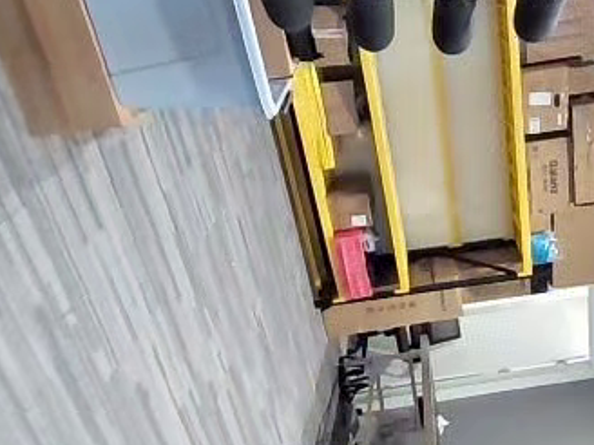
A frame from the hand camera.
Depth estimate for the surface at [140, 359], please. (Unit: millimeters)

1490 millimeters

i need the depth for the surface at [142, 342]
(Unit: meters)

1.509 meters

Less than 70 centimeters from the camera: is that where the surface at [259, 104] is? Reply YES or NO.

NO

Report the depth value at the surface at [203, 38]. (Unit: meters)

1.136 meters

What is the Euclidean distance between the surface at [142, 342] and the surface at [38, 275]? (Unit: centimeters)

38.2 centimeters

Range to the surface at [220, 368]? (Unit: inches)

76.2 inches

